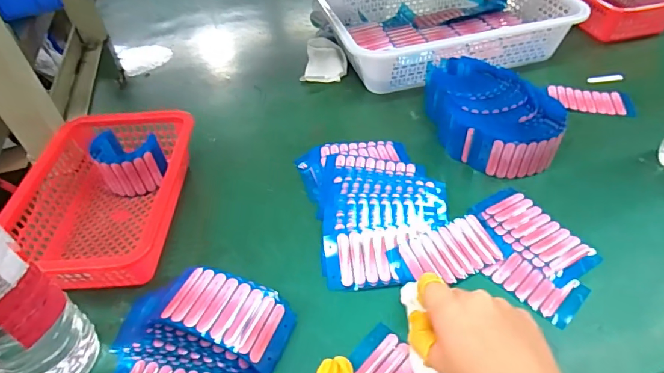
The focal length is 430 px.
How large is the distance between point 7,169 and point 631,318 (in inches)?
32.76

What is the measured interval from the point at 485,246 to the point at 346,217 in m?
0.140

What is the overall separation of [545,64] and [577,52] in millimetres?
66

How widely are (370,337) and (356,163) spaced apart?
0.679ft

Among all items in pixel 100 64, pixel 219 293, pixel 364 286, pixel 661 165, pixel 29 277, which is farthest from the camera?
pixel 100 64

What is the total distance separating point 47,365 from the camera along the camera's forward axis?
0.317 m

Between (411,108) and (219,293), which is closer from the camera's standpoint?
(219,293)

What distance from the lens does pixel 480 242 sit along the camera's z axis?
16.52 inches

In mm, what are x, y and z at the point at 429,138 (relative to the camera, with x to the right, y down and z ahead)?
(128, -63, 555)

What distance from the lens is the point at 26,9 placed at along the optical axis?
86.5 centimetres

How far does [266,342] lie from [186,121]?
284mm

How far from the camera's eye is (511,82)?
0.534 metres

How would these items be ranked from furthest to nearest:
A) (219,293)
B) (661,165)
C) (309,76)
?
(309,76), (661,165), (219,293)

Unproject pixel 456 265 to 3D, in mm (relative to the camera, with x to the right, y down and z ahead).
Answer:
(117, 74, 400)

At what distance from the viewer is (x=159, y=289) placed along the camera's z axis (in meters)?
0.409

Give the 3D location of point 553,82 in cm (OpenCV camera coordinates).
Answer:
(32.6, -15.2, 62.5)

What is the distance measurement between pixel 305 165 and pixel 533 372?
0.330 metres

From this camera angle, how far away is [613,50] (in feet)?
2.279

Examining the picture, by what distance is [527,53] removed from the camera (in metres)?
0.639

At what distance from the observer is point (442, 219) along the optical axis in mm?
436

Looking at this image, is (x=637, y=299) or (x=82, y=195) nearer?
(x=637, y=299)

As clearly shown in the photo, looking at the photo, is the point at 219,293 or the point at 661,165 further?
the point at 661,165

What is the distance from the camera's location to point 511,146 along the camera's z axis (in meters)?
0.460
